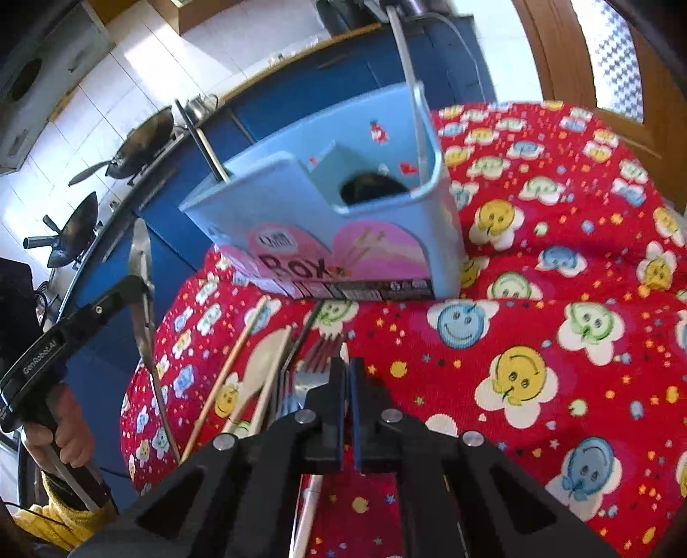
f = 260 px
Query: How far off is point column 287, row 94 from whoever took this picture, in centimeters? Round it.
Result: 57 centimeters
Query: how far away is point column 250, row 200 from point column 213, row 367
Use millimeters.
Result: 160 millimeters
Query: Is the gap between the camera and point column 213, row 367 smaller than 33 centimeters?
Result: yes
